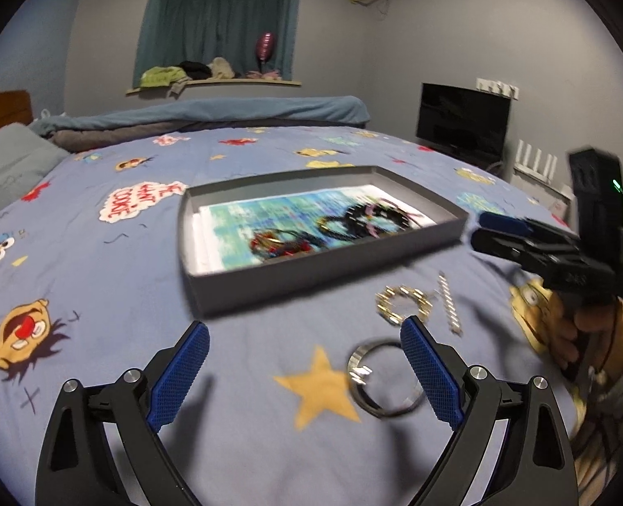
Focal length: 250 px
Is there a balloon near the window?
Yes, there is.
Can you tell how far the shallow grey box at [232, 288] is from the camera? No need to be exact.
16 cm
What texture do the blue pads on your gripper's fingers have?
A fine grid of small bumps
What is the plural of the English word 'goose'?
Geese
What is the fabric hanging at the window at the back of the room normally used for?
It is a curtain, used to block light and give privacy.
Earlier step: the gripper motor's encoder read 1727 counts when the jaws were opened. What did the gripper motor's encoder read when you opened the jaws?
The encoder read 1727 counts.
